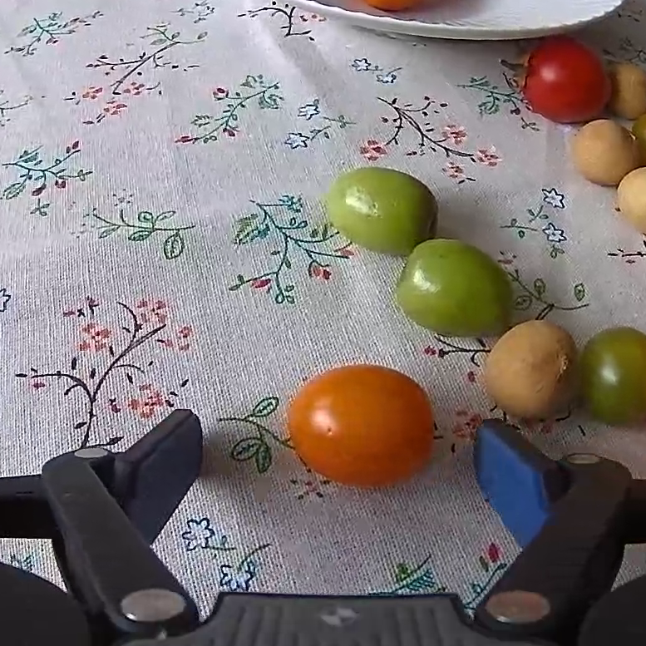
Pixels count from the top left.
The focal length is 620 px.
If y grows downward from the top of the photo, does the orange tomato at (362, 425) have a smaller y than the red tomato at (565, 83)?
No

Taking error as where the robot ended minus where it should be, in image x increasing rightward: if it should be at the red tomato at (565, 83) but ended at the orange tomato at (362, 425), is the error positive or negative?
Negative

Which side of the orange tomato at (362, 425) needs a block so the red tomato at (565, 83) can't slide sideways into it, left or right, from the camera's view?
Right

